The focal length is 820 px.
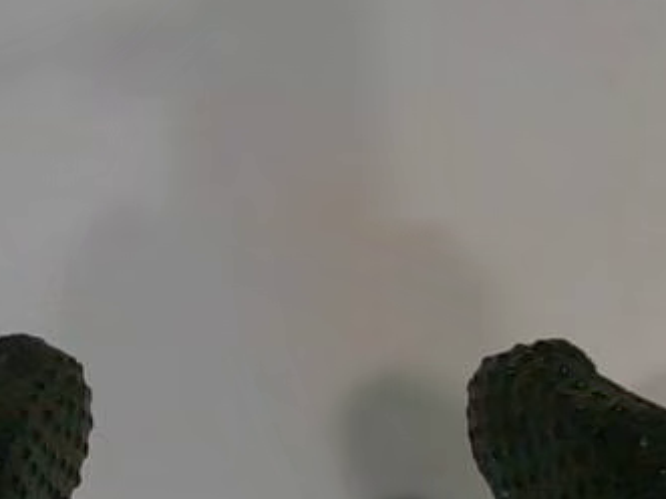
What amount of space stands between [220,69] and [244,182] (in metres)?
0.036

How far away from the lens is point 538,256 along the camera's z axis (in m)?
0.161

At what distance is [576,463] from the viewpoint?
0.078m

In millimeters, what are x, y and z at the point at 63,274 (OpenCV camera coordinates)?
(-60, 6, 175)

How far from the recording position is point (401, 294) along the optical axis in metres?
0.160

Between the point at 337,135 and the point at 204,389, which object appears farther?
the point at 337,135

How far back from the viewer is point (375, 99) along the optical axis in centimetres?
18.9

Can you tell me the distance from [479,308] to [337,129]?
5.5 centimetres

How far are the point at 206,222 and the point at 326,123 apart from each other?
3.6cm

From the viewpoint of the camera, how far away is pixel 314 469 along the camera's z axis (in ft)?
0.467

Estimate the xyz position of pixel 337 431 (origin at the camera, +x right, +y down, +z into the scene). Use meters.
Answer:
(0.001, 0.033, 0.146)

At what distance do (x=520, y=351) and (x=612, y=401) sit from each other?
0.018 meters

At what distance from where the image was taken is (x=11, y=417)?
7.3cm

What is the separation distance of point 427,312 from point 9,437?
0.326 ft

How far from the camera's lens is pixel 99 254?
0.579 ft

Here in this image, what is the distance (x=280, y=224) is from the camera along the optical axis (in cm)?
17.4

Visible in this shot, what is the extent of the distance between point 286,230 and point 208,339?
2.9 cm

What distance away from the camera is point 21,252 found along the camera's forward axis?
0.591 feet

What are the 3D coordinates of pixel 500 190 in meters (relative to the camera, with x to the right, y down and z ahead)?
(0.033, -0.012, 0.171)
